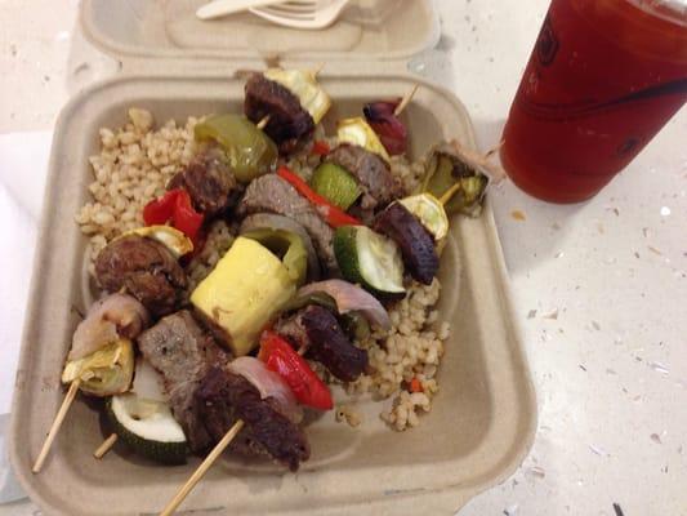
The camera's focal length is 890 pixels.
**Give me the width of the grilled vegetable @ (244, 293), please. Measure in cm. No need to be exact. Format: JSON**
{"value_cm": 4}

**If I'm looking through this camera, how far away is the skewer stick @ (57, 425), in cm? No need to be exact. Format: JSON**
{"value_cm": 36}

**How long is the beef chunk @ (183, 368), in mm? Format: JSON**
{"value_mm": 61}

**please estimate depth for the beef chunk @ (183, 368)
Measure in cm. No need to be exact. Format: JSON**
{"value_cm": 39}

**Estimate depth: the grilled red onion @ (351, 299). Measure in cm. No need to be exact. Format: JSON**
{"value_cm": 39}

